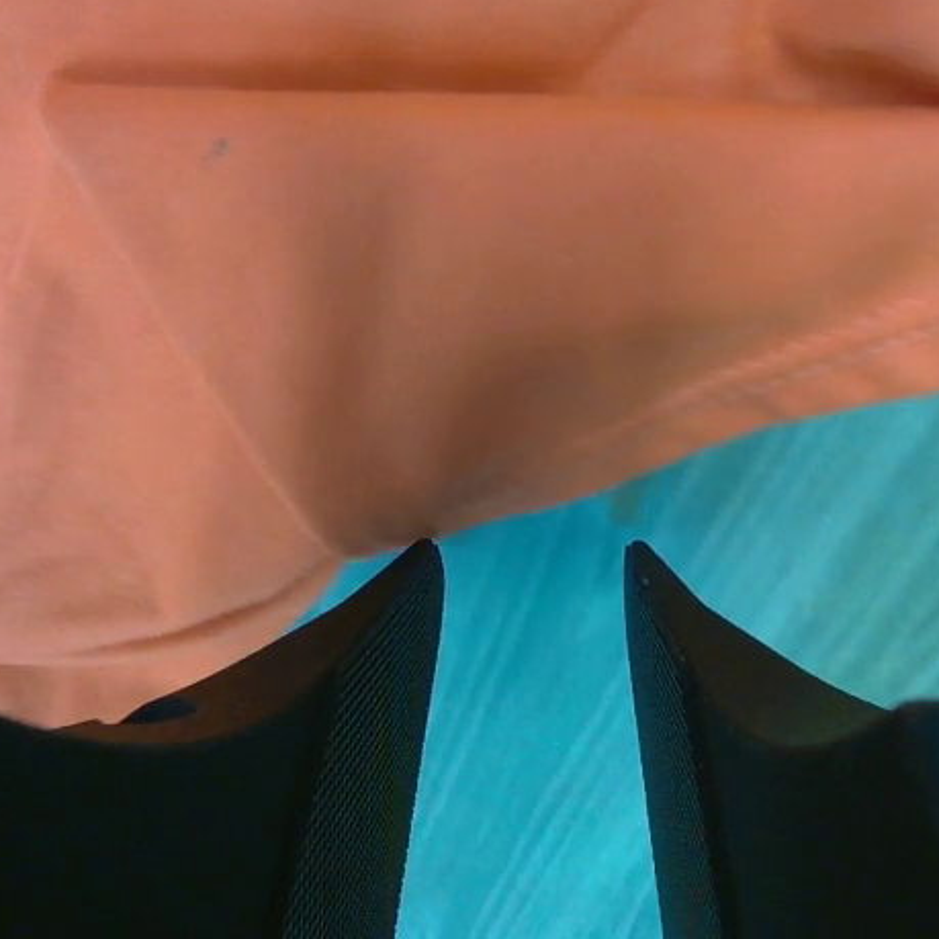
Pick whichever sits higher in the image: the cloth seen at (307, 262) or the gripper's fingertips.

the cloth seen at (307, 262)

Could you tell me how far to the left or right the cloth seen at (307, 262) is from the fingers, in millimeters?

left by 34 mm

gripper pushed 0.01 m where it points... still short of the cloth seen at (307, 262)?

yes

